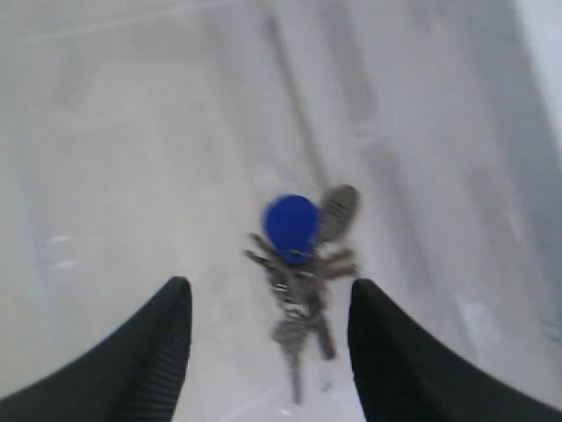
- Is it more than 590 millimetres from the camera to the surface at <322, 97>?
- no
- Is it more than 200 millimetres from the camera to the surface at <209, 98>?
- yes
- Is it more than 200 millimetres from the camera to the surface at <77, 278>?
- yes
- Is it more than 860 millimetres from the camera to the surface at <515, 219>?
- no
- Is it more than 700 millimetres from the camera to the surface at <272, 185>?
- no
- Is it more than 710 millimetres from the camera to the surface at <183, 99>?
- no
